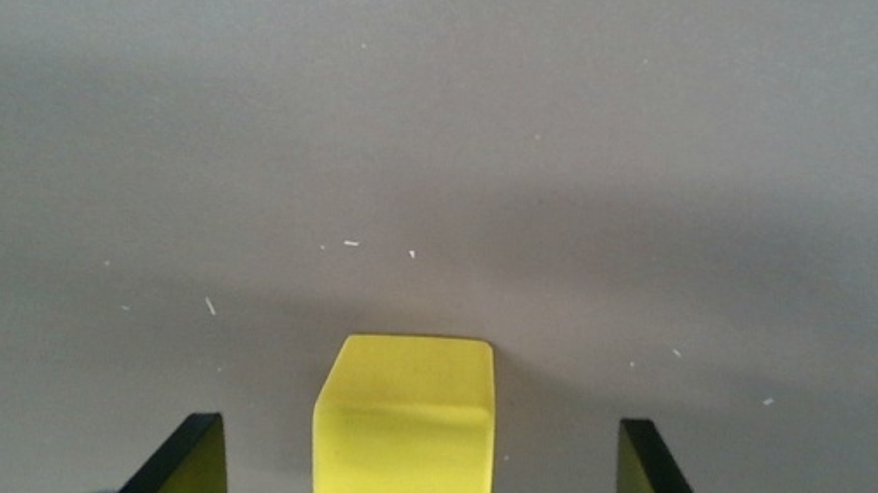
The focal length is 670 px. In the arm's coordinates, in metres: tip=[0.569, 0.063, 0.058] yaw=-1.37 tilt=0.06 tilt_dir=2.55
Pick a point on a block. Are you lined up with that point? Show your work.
Block: pixel (402, 447)
Going straight down, the gripper lands at: (427, 435)
Gap right in the image ≈ -0.006 m
Gap up in the image ≈ -0.004 m
Image right, in the arm's axes = (cos(yaw), sin(yaw)) = (cos(-1.37), sin(-1.37)) = (0.199, -0.980)
Image up, in the arm's axes = (-sin(yaw), cos(yaw)) = (0.980, 0.199)
Move = gap right · image right + gap up · image up = -0.006 · (0.199, -0.980) + (-0.004) · (0.980, 0.199) = (-0.005, 0.005) m
Target = tip + move = (0.569, 0.063) + (-0.005, 0.005) = (0.564, 0.068) m
Length of the move = √((-0.005)² + 0.005²) = 0.007 m
Lined up (within 0.02 m)? 0.007 < 0.02, so yes
